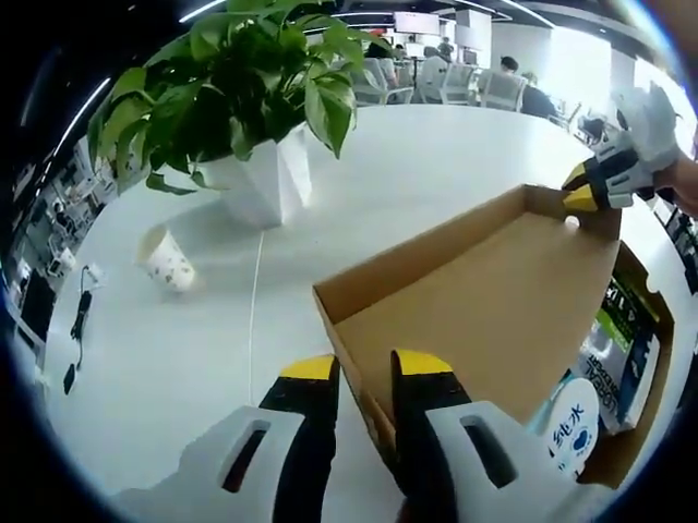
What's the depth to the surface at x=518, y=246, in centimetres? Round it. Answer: about 19 cm
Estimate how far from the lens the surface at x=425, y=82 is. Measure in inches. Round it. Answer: about 82 in
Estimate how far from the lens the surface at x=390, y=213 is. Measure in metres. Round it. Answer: about 0.31 m
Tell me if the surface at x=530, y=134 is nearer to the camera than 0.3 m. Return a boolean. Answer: false
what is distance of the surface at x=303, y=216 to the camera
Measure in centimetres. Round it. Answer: about 32 cm
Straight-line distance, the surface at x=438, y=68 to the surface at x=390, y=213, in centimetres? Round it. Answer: about 270 cm
